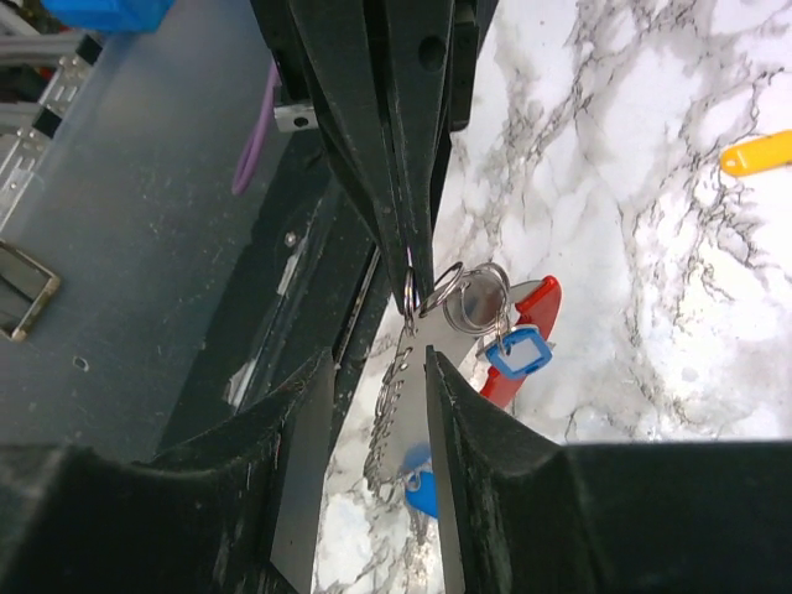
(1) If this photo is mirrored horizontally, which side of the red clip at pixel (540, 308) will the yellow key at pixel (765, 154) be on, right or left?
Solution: left
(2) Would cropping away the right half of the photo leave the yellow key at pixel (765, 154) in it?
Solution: no
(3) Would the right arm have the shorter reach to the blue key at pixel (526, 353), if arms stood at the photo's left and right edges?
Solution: yes
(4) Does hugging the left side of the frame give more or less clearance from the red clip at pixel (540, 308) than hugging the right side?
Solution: more
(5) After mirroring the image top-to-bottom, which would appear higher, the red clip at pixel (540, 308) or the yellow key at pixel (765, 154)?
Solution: the red clip
